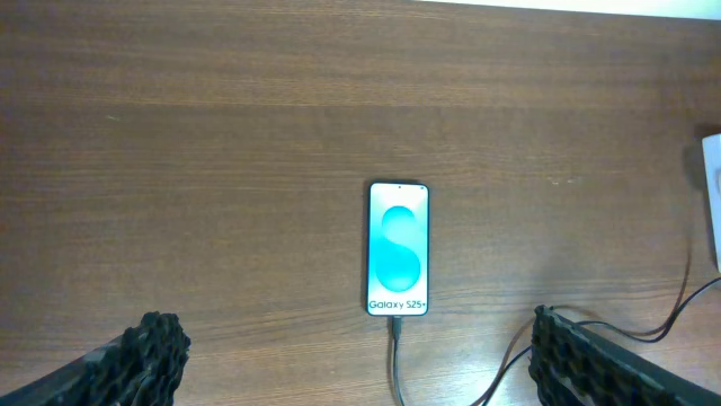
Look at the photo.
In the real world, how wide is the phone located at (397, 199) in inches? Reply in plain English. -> The width across the phone located at (397, 199) works out to 2.9 in.
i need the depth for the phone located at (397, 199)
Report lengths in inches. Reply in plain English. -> Along the camera's viewing axis, the phone located at (397, 199) is 17.6 in out.
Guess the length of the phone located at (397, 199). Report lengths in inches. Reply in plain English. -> The length of the phone located at (397, 199) is about 6.2 in.
